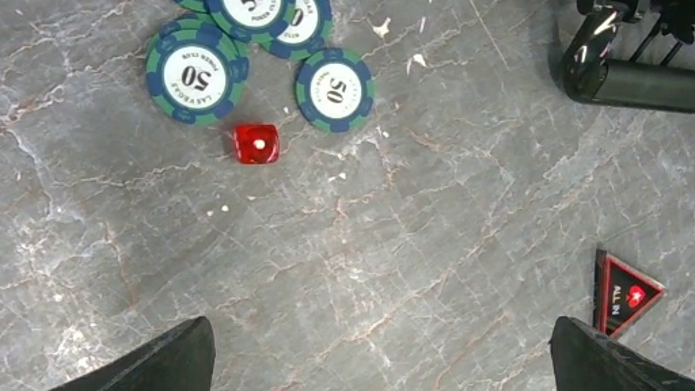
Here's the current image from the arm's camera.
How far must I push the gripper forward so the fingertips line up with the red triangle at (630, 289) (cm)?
~14.8 cm
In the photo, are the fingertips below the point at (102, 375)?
no
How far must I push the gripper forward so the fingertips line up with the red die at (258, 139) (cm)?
~12.8 cm
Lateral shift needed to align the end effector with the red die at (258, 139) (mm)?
56 mm to the left
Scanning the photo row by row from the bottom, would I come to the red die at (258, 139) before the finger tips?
no
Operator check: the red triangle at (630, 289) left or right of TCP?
right
